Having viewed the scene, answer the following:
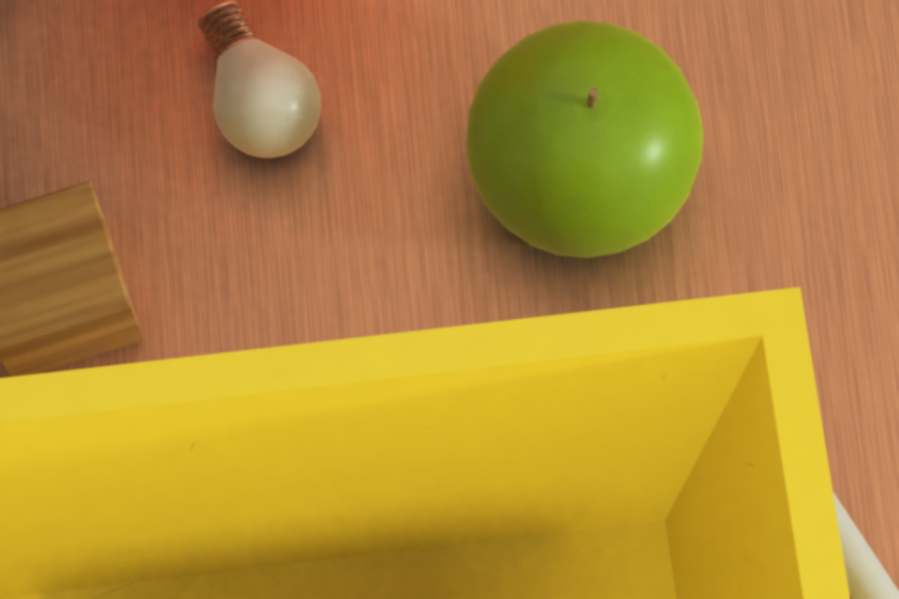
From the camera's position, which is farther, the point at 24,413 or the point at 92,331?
the point at 92,331

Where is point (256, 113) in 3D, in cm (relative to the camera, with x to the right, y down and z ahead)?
(-5.5, -5.3, 77.8)

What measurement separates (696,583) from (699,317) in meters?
0.171

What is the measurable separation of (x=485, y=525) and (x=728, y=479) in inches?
4.85

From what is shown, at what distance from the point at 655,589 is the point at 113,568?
0.153 metres

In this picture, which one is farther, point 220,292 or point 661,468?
point 220,292

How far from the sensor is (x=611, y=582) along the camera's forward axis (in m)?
0.771

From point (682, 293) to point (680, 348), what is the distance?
22.9 centimetres

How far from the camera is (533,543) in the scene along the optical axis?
0.774 m

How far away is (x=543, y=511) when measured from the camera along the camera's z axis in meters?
0.738

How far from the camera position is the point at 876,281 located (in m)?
0.798

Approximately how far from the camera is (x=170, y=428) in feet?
1.912

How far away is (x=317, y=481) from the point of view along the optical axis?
659 mm

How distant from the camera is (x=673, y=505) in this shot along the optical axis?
2.466 feet

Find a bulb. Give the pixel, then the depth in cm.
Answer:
(257,87), 77.7 cm

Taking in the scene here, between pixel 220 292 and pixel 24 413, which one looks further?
pixel 220 292

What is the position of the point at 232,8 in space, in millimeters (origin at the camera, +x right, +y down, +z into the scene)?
(-63, -85, 795)

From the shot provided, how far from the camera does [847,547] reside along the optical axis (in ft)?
2.511
